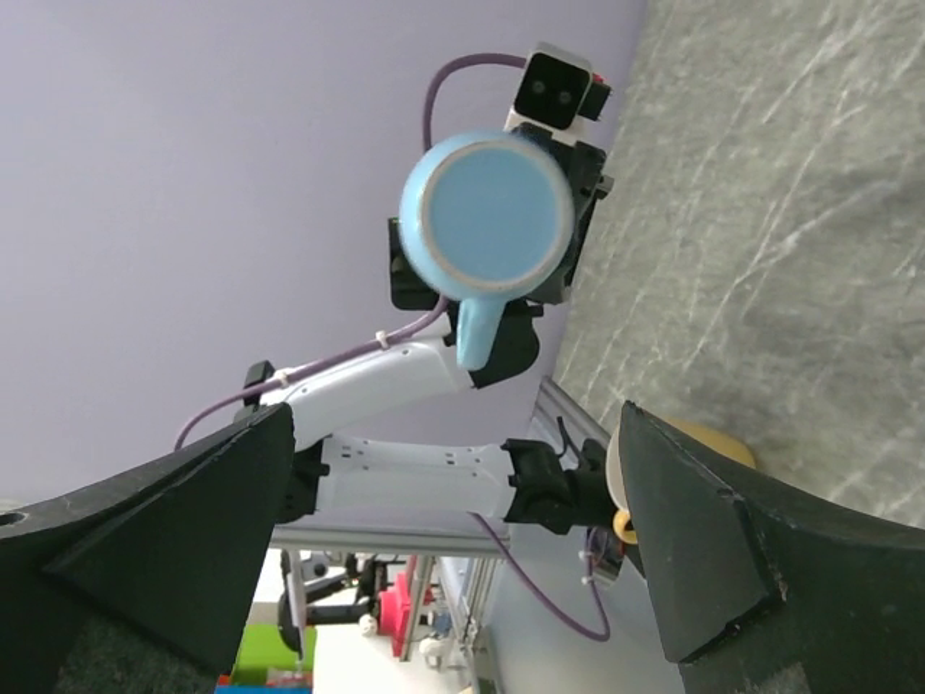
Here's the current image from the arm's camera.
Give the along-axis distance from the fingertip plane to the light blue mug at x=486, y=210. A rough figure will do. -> About 0.09 metres along the axis.
